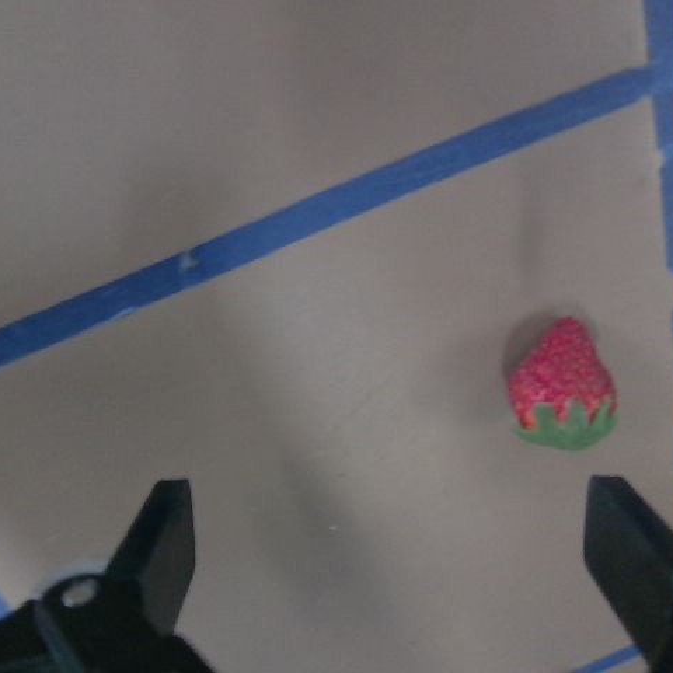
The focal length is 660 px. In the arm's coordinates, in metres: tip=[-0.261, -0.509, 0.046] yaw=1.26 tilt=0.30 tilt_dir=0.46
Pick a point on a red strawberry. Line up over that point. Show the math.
Red strawberry: at (561, 389)
Where the gripper would land: (350, 404)
Offset right in the image ≈ 0.057 m
Offset up in the image ≈ 0.010 m
Image right, in the arm's axes = (cos(yaw), sin(yaw)) = (cos(1.26), sin(1.26)) = (0.306, 0.952)
Image up, in the arm's axes = (-sin(yaw), cos(yaw)) = (-0.952, 0.306)
Move = offset right · image right + offset up · image up = 0.057 · (0.306, 0.952) + 0.010 · (-0.952, 0.306) = (0.008, 0.057) m
Goal = tip + move = (-0.261, -0.509) + (0.008, 0.057) = (-0.253, -0.452) m
Length of the move = √(0.008² + 0.057²) = 0.058 m
Lined up before moving (within 0.02 m)? 0.058 ≥ 0.02, so no
